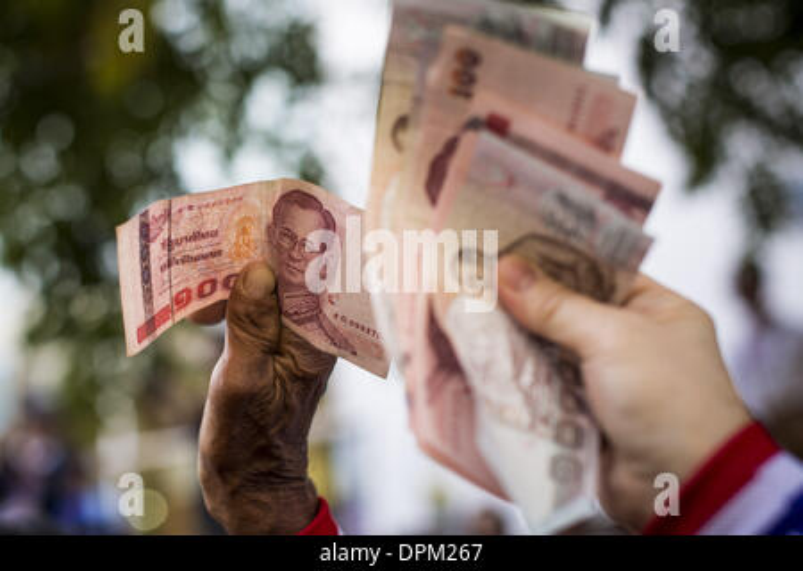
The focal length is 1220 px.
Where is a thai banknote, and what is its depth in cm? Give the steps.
Location: (504, 359)
Opposite edges: (529, 156), (532, 527)
Size in pixels = √((532 - 529)² + (527 - 156)²) = 371 px
True size ≈ 13.5 cm
Distance from the camera = focal length × true size / size in pixels = 1220 × 13.5 / 371 = 44.4 cm
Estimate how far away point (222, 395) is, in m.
0.480
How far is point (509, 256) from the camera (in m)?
0.447
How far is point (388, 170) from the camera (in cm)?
45.0
